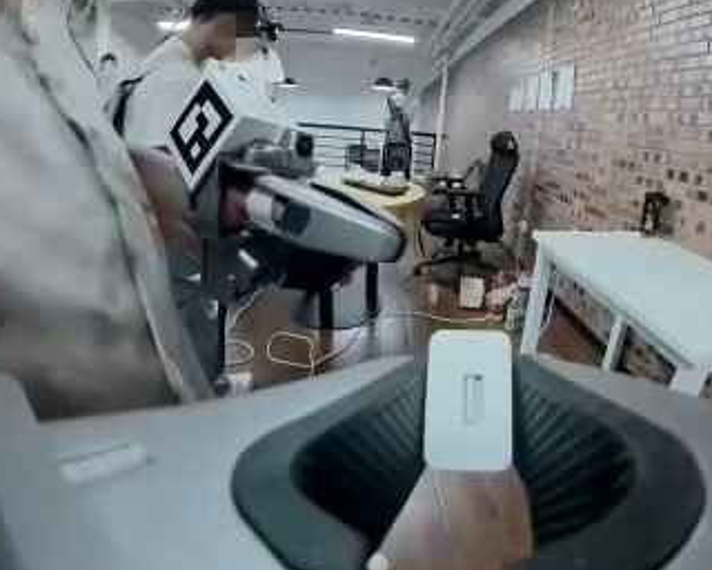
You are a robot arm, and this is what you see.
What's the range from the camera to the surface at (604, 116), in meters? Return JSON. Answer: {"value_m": 1.25}
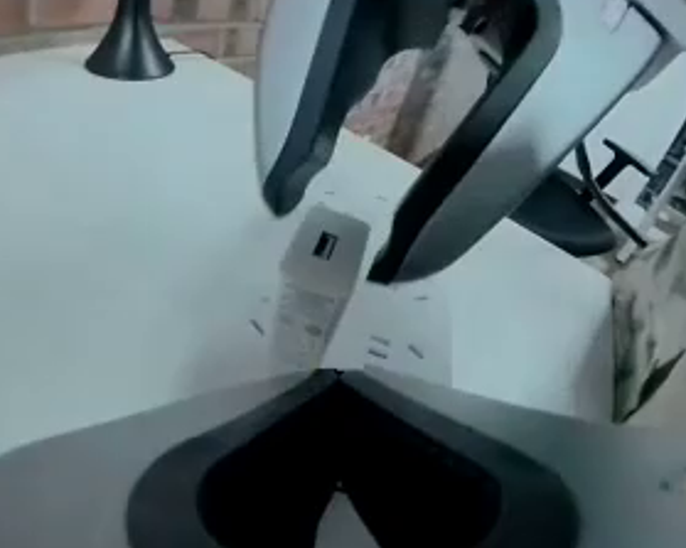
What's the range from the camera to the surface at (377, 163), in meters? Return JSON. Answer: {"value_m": 0.30}
